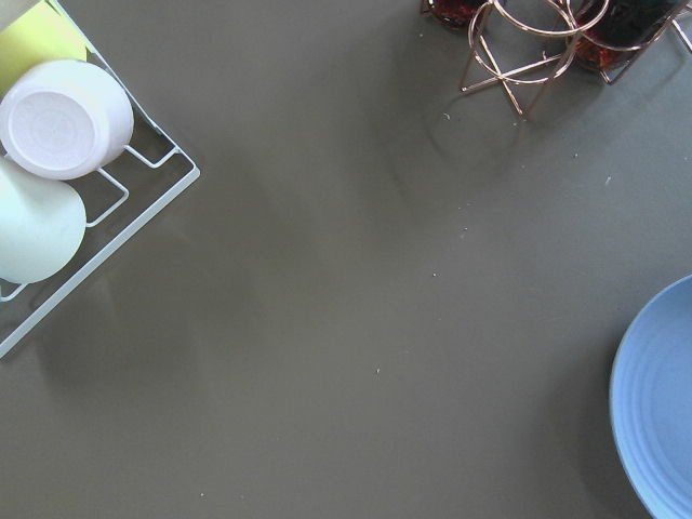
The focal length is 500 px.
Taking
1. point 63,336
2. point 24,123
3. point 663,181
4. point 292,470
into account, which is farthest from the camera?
point 663,181

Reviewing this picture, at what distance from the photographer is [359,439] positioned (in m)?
0.39

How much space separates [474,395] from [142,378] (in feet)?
0.87

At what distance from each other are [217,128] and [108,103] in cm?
15.4

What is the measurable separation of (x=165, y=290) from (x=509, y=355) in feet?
0.95

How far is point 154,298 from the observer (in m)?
0.42

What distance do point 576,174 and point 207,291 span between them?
0.34 m

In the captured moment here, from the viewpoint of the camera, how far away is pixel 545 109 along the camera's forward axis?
18.15 inches

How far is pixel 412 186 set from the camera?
0.44 meters

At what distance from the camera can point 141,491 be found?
383 millimetres

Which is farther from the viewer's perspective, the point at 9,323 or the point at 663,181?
the point at 663,181

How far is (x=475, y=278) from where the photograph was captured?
1.387 feet

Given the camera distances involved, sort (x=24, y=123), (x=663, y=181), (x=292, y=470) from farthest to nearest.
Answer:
(x=663, y=181) > (x=292, y=470) > (x=24, y=123)

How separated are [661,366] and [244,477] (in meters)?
0.34

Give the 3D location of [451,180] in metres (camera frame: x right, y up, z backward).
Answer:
(0.093, 0.073, -0.444)

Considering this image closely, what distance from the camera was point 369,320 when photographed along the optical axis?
415 mm

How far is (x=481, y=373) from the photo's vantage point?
1.326 feet

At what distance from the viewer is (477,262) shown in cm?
42.6

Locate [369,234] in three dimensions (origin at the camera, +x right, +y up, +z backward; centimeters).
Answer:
(2.0, 2.4, -43.2)

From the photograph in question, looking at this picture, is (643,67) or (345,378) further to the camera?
(643,67)

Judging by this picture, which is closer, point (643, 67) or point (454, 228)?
point (454, 228)

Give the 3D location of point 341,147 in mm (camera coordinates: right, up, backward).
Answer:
(-5, 103, -452)

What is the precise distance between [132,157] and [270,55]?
0.16 meters
